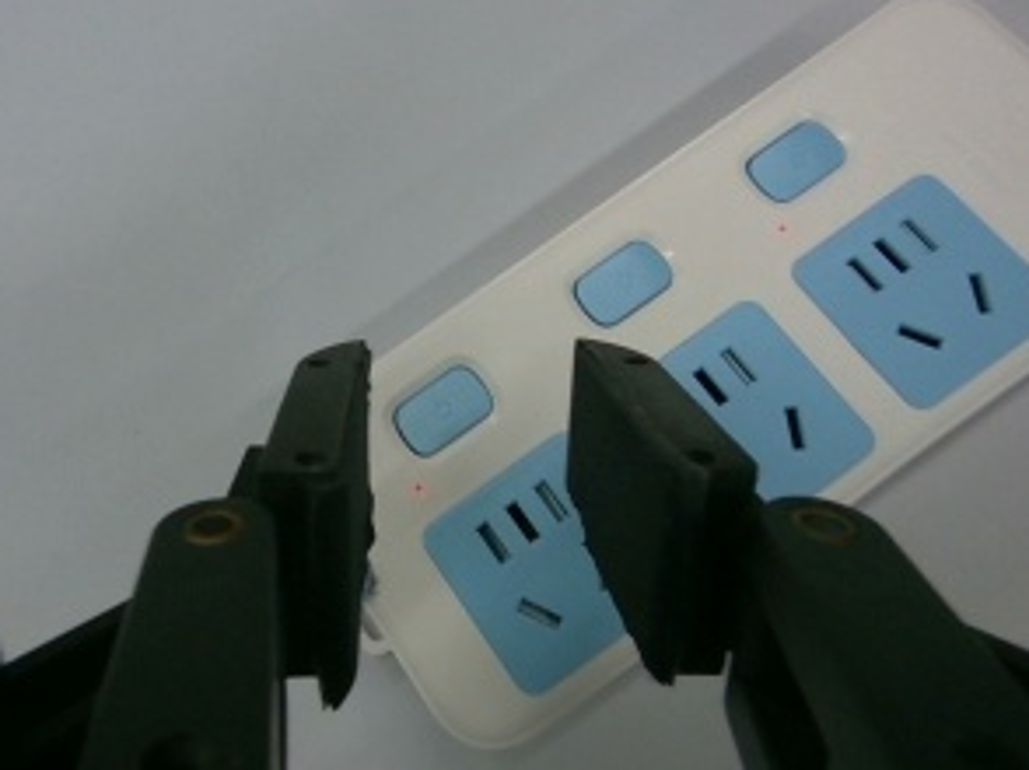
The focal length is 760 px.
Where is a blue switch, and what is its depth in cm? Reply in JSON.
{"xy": [803, 155], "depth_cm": 14.8}
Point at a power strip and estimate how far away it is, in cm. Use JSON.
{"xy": [880, 243], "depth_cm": 14.1}
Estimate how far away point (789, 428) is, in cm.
13.5
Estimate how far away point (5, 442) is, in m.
0.185
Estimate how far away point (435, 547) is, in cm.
13.8
